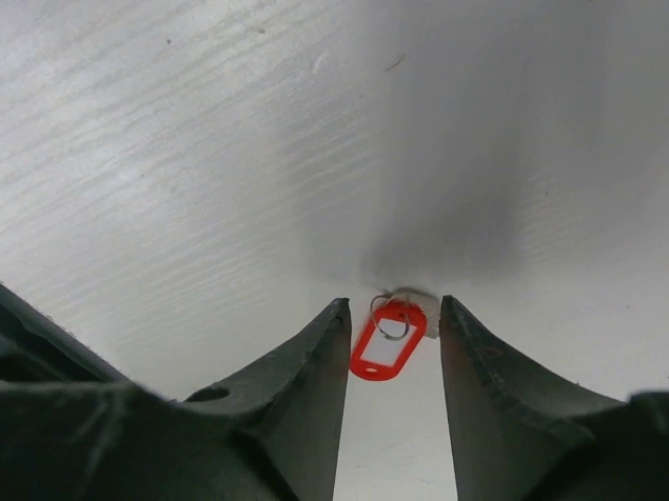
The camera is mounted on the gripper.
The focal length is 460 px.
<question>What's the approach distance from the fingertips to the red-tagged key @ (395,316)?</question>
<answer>About 0.7 cm.</answer>
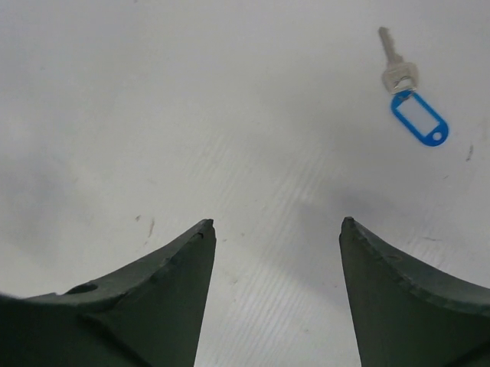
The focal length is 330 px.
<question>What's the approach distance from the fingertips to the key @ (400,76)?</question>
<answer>About 14.3 cm.</answer>
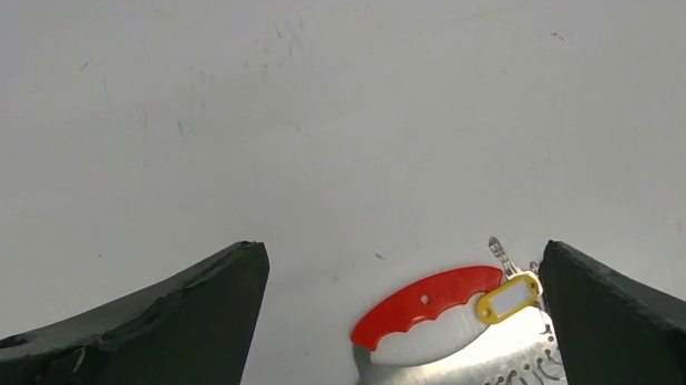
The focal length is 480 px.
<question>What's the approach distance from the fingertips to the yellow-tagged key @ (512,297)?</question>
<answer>About 8.4 cm.</answer>
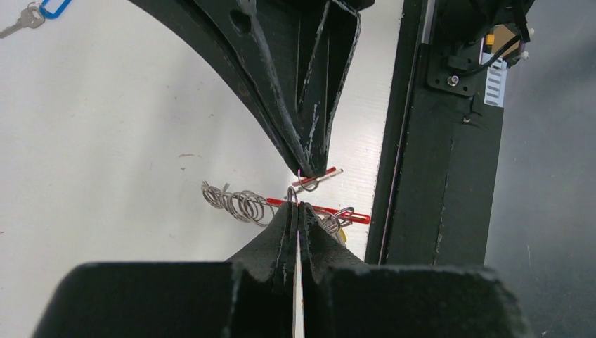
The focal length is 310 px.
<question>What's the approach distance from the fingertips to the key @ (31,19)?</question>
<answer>About 28.2 cm.</answer>
